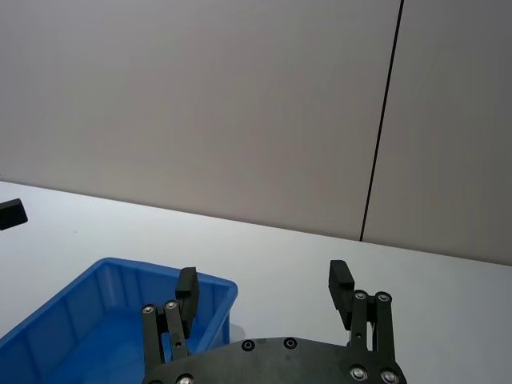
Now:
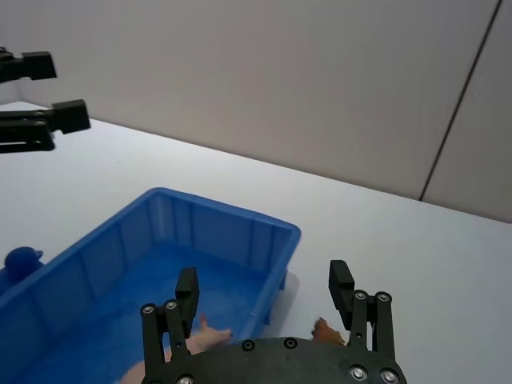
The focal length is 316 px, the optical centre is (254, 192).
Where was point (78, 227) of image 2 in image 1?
[27, 305]
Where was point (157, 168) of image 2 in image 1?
[108, 234]
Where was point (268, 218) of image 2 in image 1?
[208, 276]
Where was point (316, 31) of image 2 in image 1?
[244, 102]
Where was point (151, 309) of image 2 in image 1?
on the gripper
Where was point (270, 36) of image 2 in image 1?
[205, 107]
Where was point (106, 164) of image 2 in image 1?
[57, 235]
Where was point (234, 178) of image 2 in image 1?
[184, 237]
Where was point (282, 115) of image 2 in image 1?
[224, 174]
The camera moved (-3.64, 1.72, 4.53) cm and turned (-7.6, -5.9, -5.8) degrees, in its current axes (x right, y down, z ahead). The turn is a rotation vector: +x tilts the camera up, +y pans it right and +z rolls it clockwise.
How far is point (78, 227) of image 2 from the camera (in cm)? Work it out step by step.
Match in image 1: (27, 305)
Lens distortion: small
With the camera's turn undone = (27, 305) rotated by (7.6, 5.9, 5.8) degrees = (72, 235)
Shift in y = 235 - 227 = 8 px, too small to triangulate
Estimated depth ≈ 41.2 cm
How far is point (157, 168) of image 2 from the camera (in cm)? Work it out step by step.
Match in image 1: (108, 234)
Lens distortion: small
With the camera's turn undone = (108, 234) rotated by (7.6, 5.9, 5.8) degrees = (145, 178)
Shift in x = 145 - 157 = -12 px
Pixels from centre = 145 - 254 = -109 px
Depth = (focal length × move right - pixels from centre × move ahead) / shift = (316 × (-3.64) - (-109) × 4.53) / (-12) = (-1150.24 - (-493.77)) / (-12) = -656.47 / (-12) = 54.7 cm
